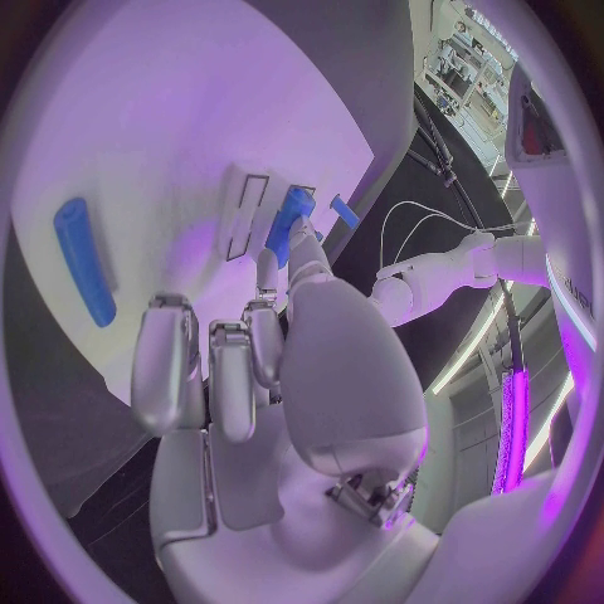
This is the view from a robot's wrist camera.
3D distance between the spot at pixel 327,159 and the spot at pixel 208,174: 13 centimeters
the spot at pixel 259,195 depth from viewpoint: 10 centimeters
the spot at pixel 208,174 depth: 7 centimeters
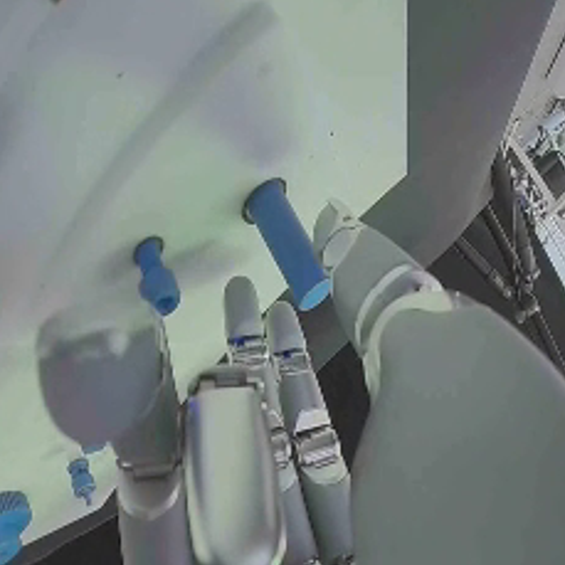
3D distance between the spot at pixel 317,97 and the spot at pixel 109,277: 9 centimeters
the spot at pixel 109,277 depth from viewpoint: 12 centimeters
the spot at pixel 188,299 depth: 17 centimeters
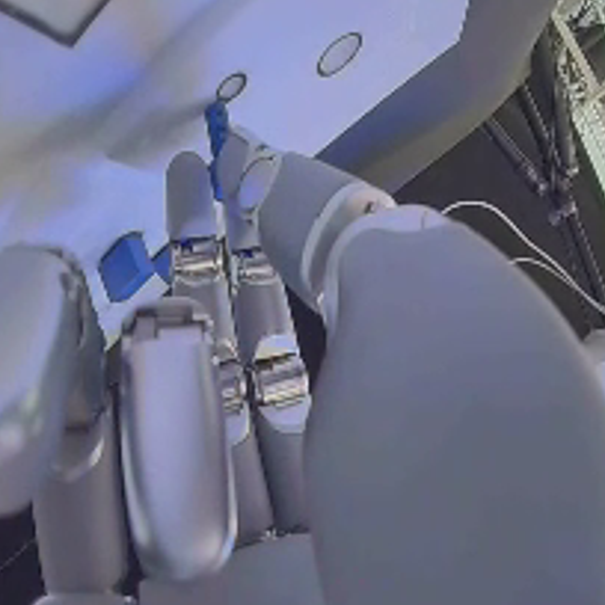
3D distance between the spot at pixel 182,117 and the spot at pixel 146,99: 2 centimeters
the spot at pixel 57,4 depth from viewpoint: 6 centimeters
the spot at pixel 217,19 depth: 10 centimeters
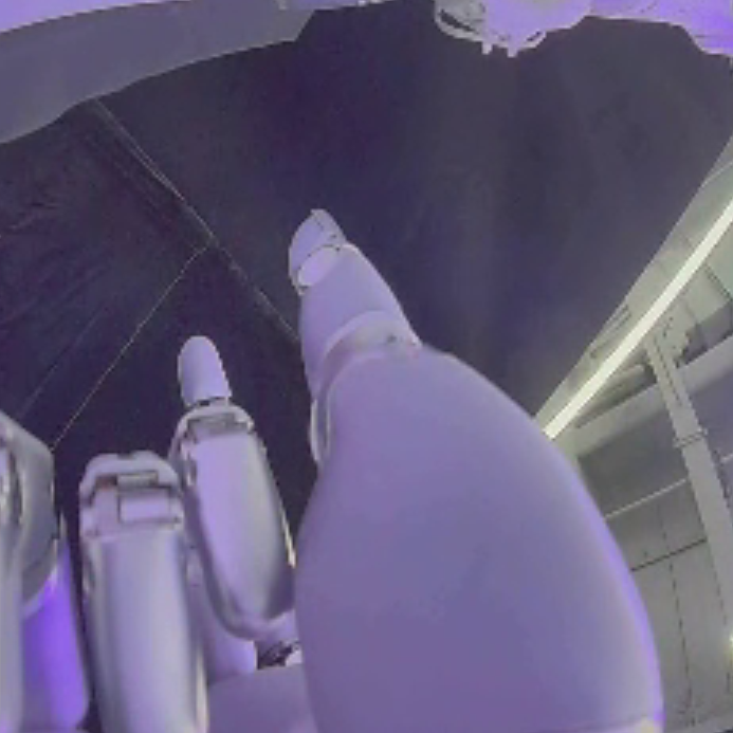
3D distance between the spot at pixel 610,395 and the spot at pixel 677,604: 126 centimeters
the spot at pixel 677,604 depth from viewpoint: 198 centimeters
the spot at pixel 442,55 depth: 78 centimeters
